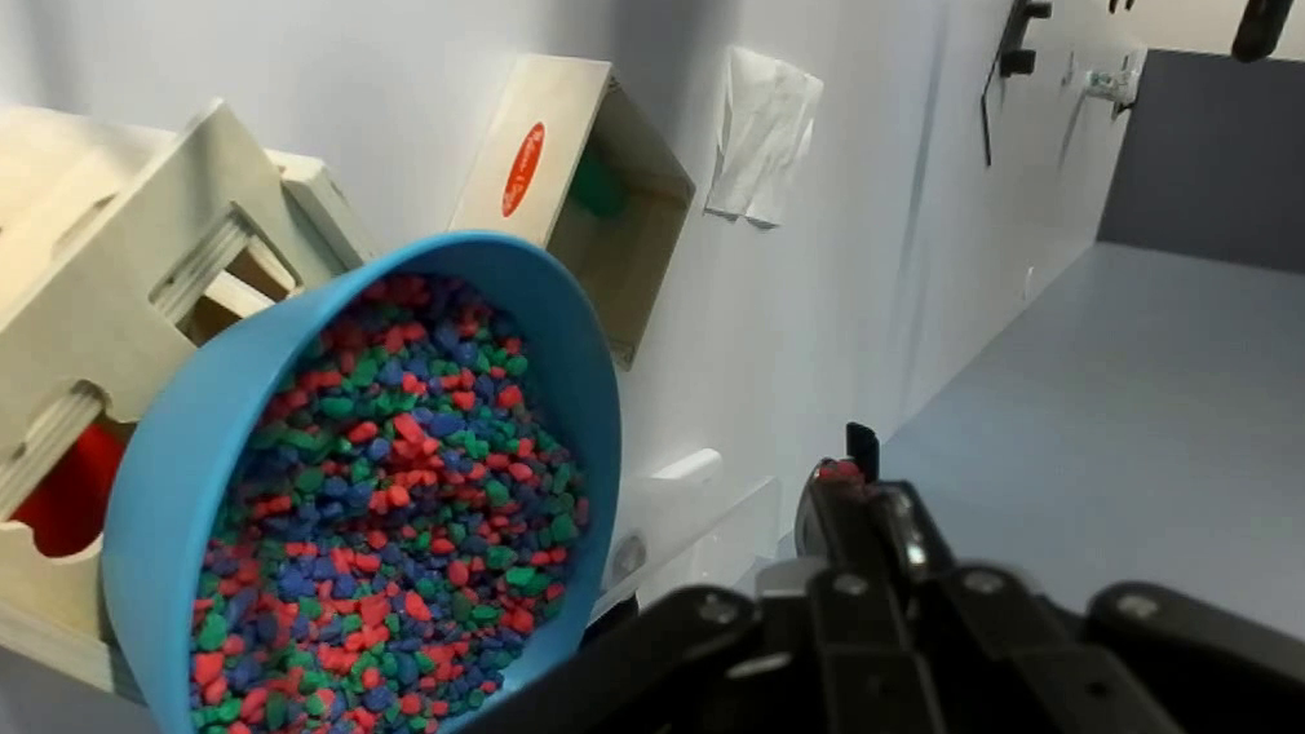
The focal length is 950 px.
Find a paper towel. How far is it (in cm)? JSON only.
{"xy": [765, 141], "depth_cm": 81.7}
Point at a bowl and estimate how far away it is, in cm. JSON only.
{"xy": [166, 476], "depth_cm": 19.6}
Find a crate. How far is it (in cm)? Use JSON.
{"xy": [563, 102], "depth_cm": 49.9}
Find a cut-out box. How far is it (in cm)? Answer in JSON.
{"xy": [35, 372], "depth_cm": 21.5}
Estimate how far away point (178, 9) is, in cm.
34.9
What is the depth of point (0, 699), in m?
0.350
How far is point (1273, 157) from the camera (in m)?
3.294
